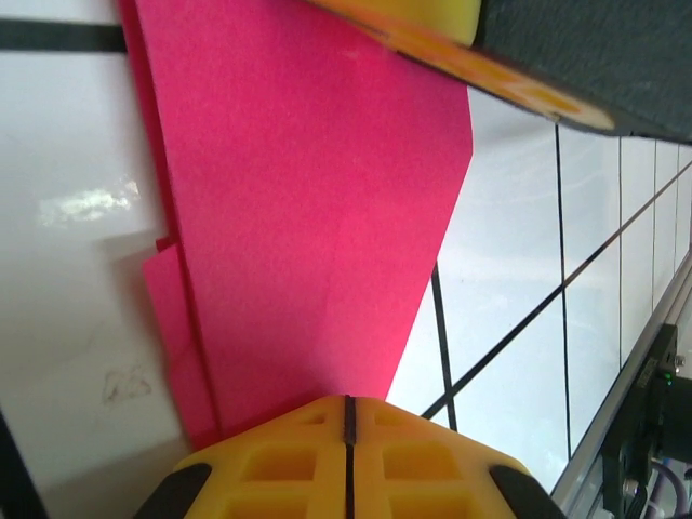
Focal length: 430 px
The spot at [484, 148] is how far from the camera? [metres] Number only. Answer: 0.138
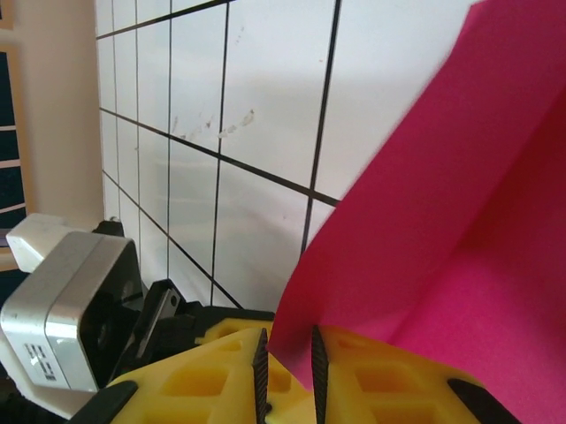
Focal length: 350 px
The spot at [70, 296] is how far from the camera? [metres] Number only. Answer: 0.105
